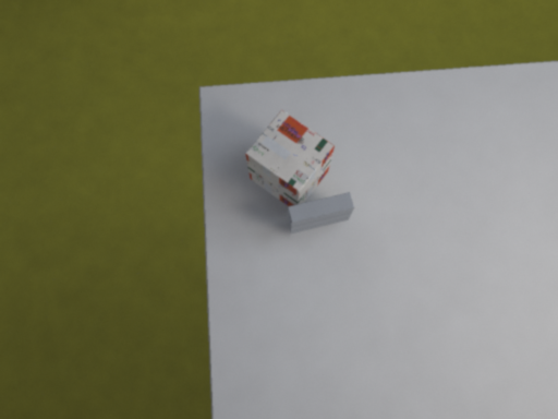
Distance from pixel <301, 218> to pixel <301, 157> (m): 0.08
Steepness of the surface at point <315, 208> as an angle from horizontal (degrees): 0
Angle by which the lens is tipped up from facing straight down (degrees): 16
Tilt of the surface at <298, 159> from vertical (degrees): 90
